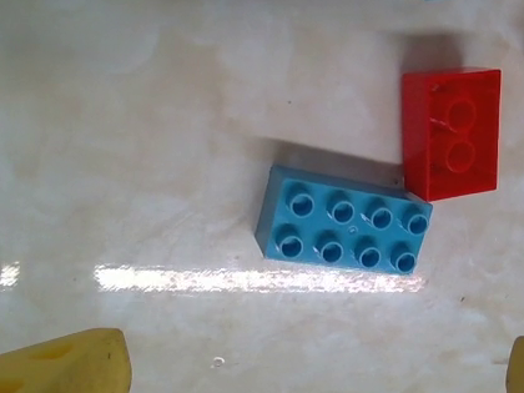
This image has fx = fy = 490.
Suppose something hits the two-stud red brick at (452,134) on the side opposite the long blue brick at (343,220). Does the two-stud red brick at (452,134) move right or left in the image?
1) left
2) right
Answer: 1)
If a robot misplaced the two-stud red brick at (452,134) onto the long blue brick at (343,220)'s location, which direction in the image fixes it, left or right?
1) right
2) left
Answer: 1)
